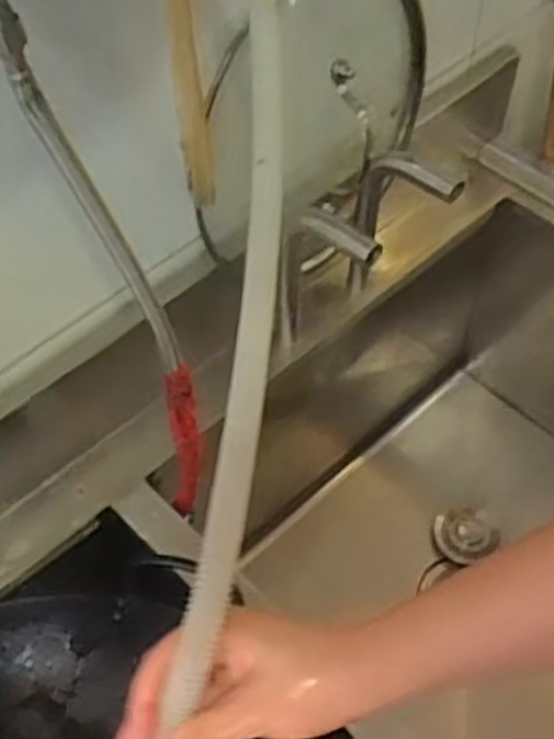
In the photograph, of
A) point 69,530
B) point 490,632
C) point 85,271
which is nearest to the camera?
point 490,632

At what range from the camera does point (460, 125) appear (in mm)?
897

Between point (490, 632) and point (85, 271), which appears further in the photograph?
point (85, 271)

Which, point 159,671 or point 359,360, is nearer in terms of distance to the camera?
point 159,671

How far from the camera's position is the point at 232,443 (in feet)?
1.505

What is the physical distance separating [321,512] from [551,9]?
572mm

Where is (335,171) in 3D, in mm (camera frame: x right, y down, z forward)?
(45, -153, 708)

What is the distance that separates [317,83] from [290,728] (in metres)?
0.430

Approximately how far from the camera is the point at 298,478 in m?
1.096

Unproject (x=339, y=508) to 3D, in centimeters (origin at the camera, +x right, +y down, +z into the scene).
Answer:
(7.6, 17.0, 105.7)

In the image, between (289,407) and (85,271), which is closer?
(85,271)

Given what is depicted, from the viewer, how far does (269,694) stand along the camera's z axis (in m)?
0.424

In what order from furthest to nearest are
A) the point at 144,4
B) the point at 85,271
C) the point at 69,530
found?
the point at 69,530, the point at 85,271, the point at 144,4

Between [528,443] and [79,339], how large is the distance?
63.7 cm

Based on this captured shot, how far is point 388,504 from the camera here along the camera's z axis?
3.501 feet

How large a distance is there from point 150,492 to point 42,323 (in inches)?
6.99

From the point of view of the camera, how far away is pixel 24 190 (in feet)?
1.767

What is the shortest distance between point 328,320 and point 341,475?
0.270m

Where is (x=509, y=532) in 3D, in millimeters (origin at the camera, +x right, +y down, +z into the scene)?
(270, 191, 1017)

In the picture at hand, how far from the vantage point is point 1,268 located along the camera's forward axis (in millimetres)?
578

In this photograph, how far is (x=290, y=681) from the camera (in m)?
0.424

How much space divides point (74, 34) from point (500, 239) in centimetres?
64.1

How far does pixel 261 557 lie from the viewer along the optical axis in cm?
101.6
